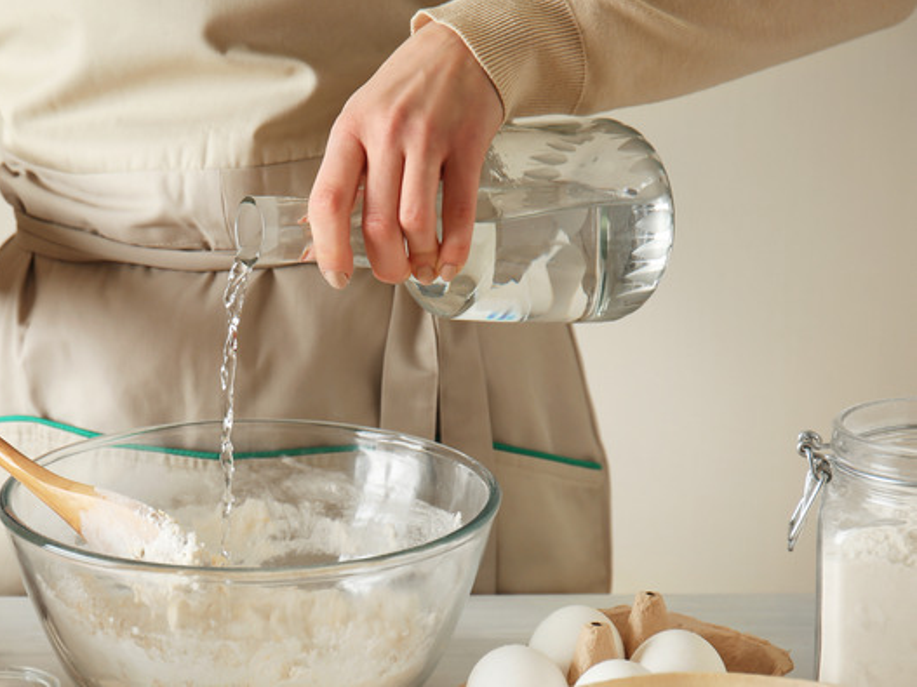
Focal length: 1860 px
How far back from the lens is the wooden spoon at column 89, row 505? 42.3 inches.
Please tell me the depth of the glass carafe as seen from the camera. 44.3 inches.
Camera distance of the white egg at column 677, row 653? 37.6 inches.
